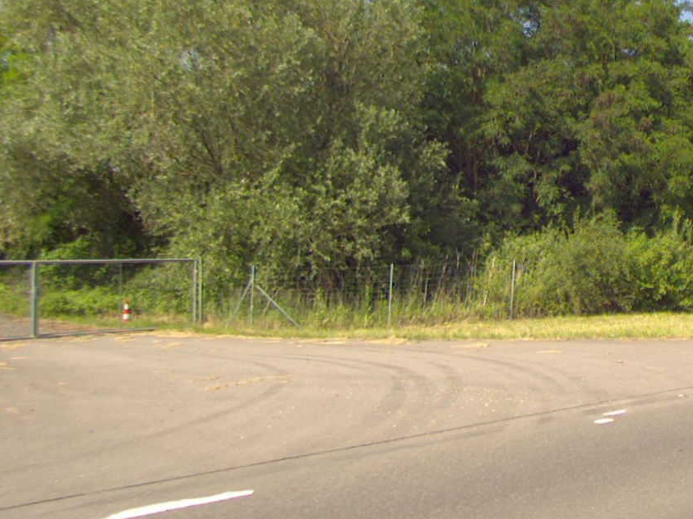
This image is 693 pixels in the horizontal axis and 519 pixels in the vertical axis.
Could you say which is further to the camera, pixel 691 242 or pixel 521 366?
pixel 691 242

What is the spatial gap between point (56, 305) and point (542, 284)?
13.1m

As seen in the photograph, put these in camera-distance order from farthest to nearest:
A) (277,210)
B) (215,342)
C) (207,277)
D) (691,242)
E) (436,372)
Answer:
(691,242)
(207,277)
(277,210)
(215,342)
(436,372)

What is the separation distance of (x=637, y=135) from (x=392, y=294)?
9.71 m

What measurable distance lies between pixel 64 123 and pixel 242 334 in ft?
37.5

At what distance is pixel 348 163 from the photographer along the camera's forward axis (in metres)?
20.3

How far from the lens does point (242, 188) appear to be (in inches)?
803

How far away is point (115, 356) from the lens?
14.9 metres

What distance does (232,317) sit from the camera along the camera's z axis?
20303mm

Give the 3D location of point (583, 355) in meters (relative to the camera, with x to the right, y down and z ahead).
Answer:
(3.38, 1.34, 11.36)

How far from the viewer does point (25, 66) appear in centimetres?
2685

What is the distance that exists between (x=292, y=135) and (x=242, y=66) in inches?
74.4

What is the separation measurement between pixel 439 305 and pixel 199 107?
7.38 metres

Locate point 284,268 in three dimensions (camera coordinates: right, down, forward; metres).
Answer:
(-1.43, 0.22, 20.59)

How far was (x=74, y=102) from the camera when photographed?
22232mm

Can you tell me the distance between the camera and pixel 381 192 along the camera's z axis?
2065 cm

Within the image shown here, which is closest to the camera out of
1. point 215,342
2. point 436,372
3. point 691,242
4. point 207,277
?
point 436,372

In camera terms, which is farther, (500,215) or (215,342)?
(500,215)

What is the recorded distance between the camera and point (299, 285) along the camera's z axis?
20.7 m

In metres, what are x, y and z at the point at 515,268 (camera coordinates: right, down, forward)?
(4.42, 0.25, 21.08)

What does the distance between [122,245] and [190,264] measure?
26.8ft

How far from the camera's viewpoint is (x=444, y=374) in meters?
9.93

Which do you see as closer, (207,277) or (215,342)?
(215,342)
